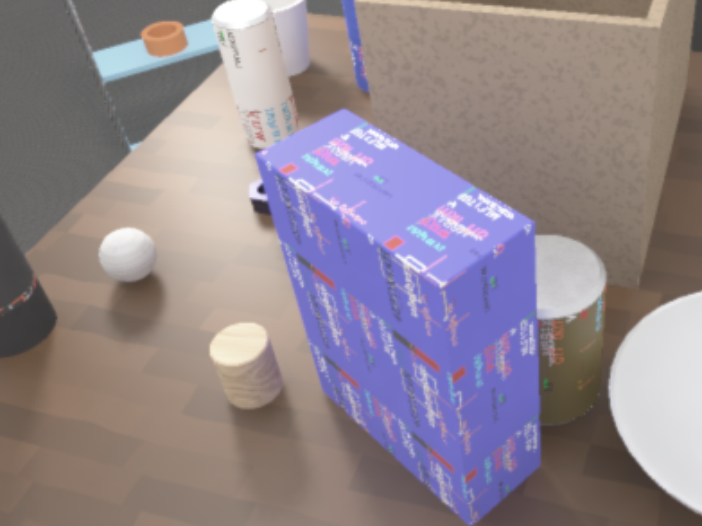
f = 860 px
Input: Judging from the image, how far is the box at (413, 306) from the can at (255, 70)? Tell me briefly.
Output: About 17.2 in.
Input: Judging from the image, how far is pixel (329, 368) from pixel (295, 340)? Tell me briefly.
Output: About 3.4 in.
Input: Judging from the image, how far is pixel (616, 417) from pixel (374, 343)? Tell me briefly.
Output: About 6.0 in.
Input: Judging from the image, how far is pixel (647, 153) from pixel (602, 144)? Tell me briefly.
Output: About 1.2 in.
